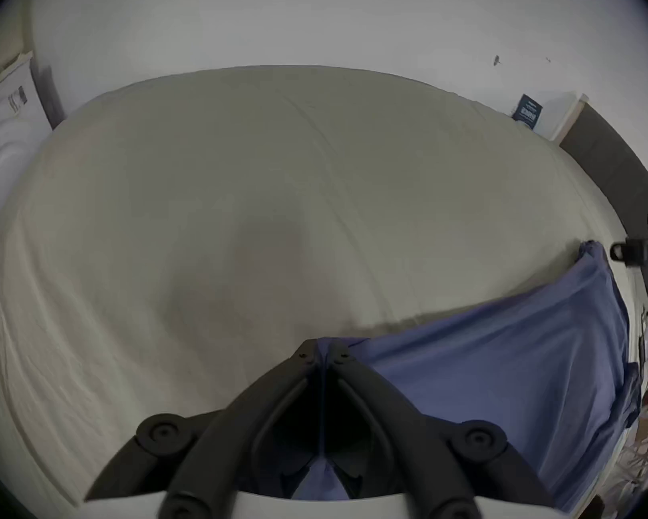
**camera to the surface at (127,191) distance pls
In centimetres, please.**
Looks like 17.0 centimetres.

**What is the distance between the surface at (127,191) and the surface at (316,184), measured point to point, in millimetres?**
My estimate is 199 millimetres.

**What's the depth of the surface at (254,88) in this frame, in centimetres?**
32.1 centimetres or so.

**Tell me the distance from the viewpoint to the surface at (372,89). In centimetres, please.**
Approximately 37.4 centimetres.

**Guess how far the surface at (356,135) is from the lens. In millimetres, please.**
The depth is 254 millimetres.

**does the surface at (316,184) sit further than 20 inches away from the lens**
No.

